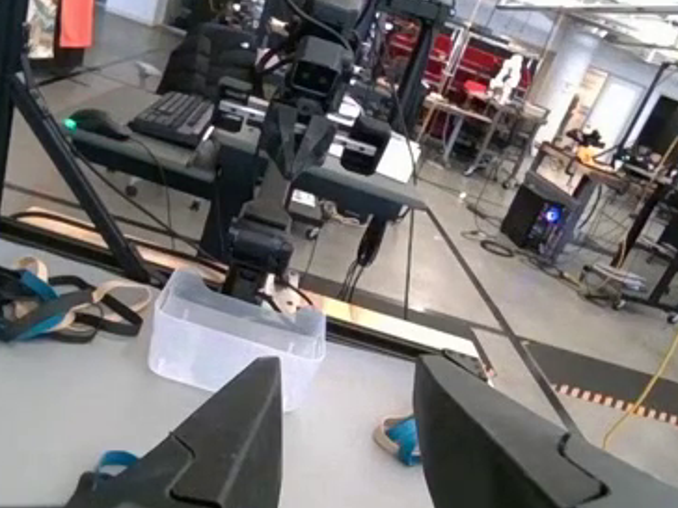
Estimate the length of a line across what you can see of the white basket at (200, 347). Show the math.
Physical size ≈ 18.6 cm
Edge pixels: (153, 316), (317, 367)
Apparent size = sqrt((317 - 153)^2 + (367 - 316)^2) = 172 px
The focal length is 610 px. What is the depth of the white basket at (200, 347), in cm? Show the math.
Depth = focal length * physical size / apparent size = 610 * 18.6 / 172 = 66.0 cm
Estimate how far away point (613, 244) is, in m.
5.067
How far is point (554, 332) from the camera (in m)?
3.678
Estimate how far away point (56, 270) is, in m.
0.780
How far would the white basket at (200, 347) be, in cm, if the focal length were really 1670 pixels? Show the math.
Depth = focal length * physical size / apparent size = 1670 * 18.6 / 172 = 180.6 cm
